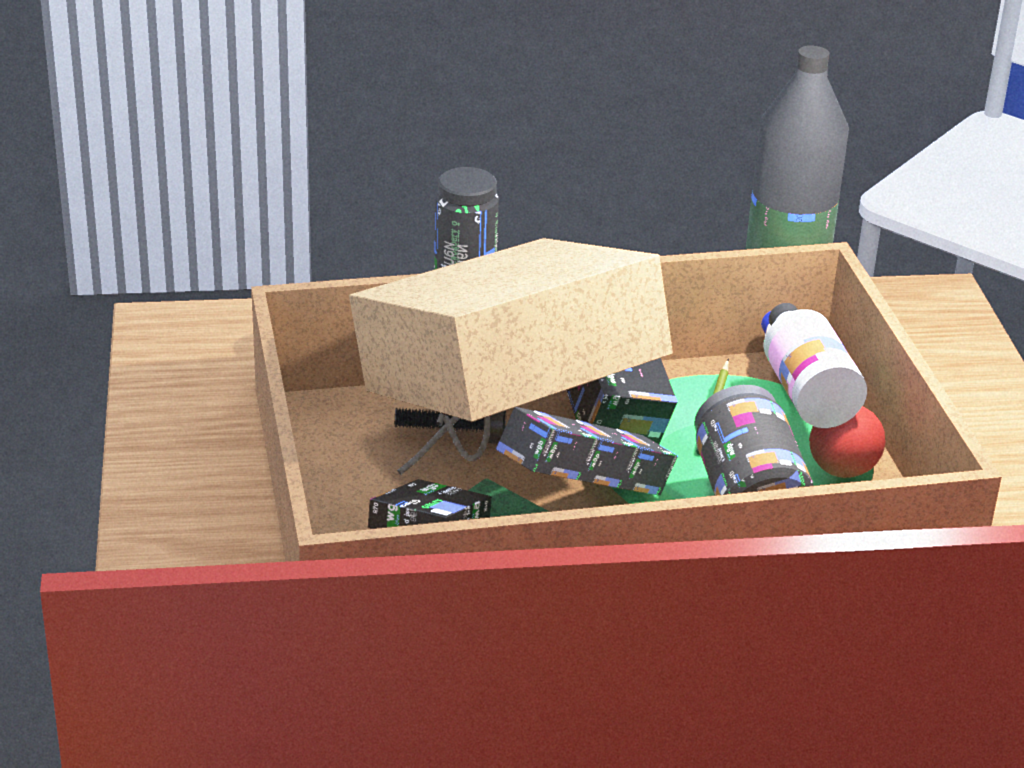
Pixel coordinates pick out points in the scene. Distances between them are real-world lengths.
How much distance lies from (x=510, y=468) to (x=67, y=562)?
1.24 metres

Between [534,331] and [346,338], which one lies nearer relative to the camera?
[534,331]

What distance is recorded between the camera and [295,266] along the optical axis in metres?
3.59

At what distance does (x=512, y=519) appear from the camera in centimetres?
167.1

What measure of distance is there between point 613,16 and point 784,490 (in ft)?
10.04

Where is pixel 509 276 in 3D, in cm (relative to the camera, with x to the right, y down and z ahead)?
(-0.2, -9.6, 182.2)

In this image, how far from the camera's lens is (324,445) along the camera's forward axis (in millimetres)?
1945

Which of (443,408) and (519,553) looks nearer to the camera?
(519,553)

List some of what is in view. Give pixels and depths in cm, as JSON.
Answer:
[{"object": "box", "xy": [511, 326], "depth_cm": 173.7}]

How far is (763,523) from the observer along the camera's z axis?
1719mm

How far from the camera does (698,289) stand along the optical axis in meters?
2.05

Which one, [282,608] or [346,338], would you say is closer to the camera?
[282,608]

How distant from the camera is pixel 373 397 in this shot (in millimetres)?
2014

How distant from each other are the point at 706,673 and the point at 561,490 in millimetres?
370

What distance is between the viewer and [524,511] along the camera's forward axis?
5.929 ft

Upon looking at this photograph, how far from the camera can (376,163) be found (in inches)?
158.03

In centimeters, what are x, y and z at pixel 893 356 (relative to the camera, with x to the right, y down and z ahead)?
(36.1, -2.6, 193.4)

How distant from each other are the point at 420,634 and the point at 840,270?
0.74 meters
